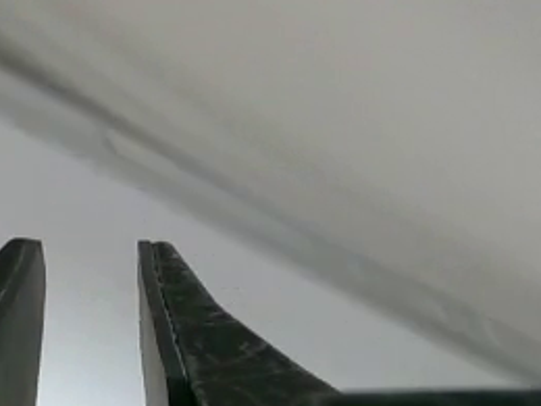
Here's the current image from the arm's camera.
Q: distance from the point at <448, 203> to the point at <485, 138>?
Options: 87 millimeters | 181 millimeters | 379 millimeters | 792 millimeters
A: 87 millimeters
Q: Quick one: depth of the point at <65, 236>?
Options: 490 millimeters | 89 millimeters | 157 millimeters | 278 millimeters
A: 490 millimeters
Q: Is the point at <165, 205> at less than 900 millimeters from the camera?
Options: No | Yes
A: Yes
